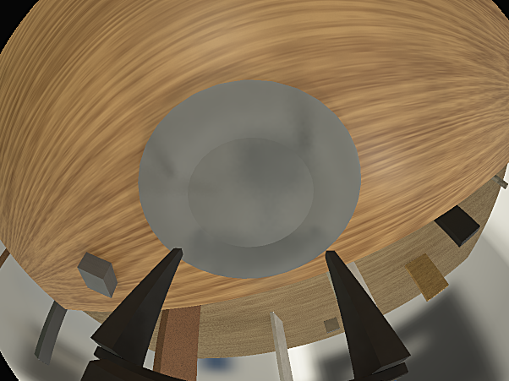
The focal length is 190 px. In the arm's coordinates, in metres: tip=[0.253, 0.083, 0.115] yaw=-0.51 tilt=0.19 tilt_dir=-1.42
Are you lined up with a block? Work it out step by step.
Block: pixel (98, 274)
Spot straight below the gripper: (248, 207)
Gap right in the picture ≈ -0.218 m
Gap up in the picture ≈ -0.082 m
Picture right, in the arm's axes = (cos(yaw), sin(yaw)) = (cos(-0.51), sin(-0.51)) = (0.873, -0.488)
Picture up, in the arm's axes = (-sin(yaw), cos(yaw)) = (0.488, 0.873)
Move = gap right · picture right + gap up · picture up = -0.218 · (0.873, -0.488) + (-0.082) · (0.488, 0.873) = (-0.230, 0.035) m
Goal = tip + move = (0.253, 0.083) + (-0.230, 0.035) = (0.023, 0.118) m
Distance to move = √((-0.230)² + 0.035²) = 0.233 m
Lined up (within 0.02 m)? 0.233 ≥ 0.02, so no
